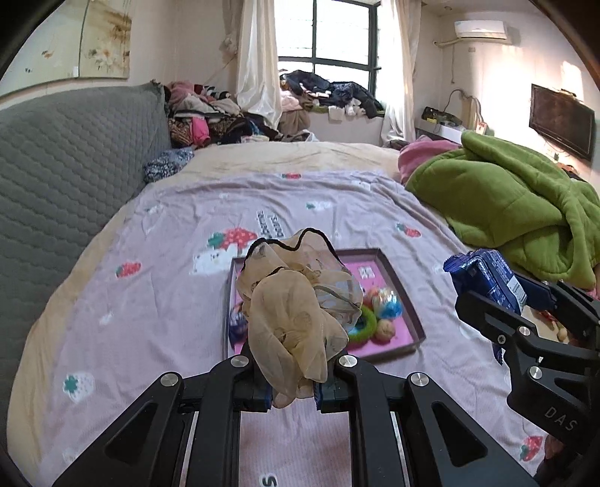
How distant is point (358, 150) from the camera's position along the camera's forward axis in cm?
126.9

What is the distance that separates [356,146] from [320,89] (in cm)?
162.2

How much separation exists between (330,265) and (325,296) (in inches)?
0.79

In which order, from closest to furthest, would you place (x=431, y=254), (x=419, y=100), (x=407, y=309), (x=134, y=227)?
(x=407, y=309), (x=431, y=254), (x=134, y=227), (x=419, y=100)

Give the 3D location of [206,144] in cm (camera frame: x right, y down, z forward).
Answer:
(-64.4, -80.1, 142.7)

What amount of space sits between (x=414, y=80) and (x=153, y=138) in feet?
9.780

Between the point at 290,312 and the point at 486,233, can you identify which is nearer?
the point at 290,312

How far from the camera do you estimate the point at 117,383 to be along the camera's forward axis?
0.766 ft

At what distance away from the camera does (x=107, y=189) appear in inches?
26.04

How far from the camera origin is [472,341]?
0.303 m

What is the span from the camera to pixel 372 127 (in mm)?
2469

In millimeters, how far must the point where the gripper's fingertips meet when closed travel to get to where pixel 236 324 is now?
214

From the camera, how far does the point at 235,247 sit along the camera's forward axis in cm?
49.9

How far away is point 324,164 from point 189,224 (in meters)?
0.714

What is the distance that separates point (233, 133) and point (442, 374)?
6.049ft

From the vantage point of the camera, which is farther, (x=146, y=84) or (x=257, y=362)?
(x=146, y=84)

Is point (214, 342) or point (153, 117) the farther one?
point (153, 117)

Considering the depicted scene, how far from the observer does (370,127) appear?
247.2 centimetres

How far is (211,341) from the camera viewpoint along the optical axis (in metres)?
0.324

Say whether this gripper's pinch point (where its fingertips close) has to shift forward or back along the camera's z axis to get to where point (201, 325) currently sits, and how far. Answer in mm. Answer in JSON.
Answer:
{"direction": "forward", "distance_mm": 214}

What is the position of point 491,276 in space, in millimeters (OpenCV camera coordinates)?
(112, 11, 98)

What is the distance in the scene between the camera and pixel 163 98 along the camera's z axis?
1111 millimetres

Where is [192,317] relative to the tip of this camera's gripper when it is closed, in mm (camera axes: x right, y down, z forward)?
(-175, 67, 224)

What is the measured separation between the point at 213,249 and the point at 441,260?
20.85 inches

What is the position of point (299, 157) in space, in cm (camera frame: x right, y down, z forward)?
(1.4, -50.5, 110.3)

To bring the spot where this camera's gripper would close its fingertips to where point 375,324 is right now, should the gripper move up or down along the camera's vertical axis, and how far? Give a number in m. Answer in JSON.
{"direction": "down", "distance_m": 0.068}

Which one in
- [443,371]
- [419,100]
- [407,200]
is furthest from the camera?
[419,100]
